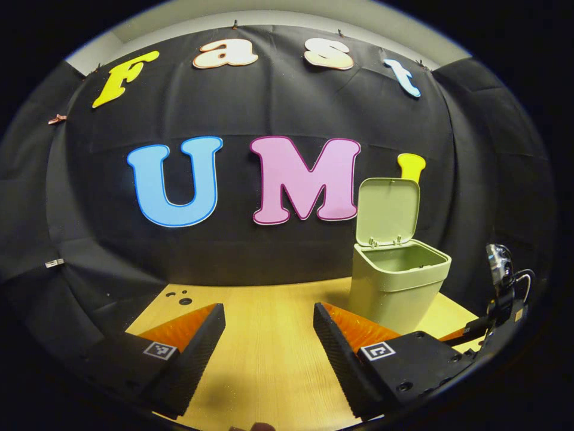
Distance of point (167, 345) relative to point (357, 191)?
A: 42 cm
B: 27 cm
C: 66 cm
C: 66 cm
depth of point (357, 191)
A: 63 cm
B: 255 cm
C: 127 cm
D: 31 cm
A: 63 cm
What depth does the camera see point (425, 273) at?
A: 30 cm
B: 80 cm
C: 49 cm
A: 30 cm
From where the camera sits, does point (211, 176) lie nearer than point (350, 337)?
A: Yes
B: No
B: No
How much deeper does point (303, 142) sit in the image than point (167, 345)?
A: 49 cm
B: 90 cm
A: 49 cm
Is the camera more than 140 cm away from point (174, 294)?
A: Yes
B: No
B: No
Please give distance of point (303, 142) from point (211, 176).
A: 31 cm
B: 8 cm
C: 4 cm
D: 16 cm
A: 31 cm
